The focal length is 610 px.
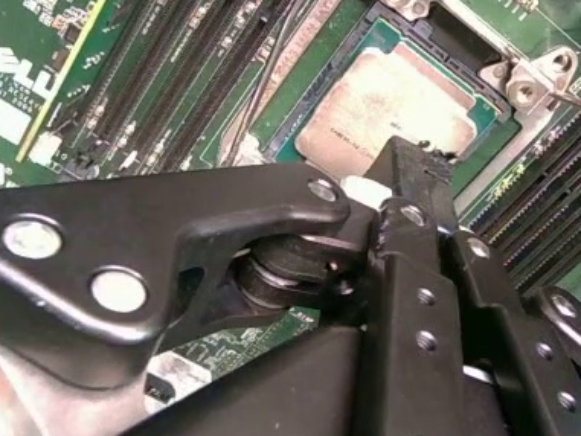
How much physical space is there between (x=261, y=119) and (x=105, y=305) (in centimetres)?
12.1

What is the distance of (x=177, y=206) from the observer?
91mm

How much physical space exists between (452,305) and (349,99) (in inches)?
3.57

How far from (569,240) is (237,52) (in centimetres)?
12.2

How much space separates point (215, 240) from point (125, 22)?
0.329 ft

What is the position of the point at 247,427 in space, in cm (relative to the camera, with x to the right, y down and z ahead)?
(-0.4, 2.3, 6.6)

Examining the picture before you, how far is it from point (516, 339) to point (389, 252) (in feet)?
0.08

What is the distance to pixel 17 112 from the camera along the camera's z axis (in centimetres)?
19.3

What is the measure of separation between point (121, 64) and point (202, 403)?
5.22 inches

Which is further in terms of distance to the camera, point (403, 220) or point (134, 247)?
point (403, 220)

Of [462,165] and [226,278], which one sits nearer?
[226,278]

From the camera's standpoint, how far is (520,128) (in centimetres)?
17.5

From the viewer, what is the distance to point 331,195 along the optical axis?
11.3cm

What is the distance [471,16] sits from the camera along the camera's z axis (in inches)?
6.16

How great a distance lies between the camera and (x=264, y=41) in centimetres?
17.1

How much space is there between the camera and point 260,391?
0.07 meters

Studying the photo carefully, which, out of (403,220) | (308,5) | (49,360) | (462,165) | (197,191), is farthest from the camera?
(462,165)

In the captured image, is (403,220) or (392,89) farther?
(392,89)

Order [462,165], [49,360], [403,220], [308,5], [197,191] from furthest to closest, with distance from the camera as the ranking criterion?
1. [462,165]
2. [308,5]
3. [403,220]
4. [197,191]
5. [49,360]

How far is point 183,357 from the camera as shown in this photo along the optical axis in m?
0.24

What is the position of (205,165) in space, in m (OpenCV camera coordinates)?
(-0.026, -0.017, 0.195)

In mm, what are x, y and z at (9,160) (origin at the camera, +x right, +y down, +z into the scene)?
(-88, -18, 203)

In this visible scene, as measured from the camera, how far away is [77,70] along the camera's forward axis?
15.6cm
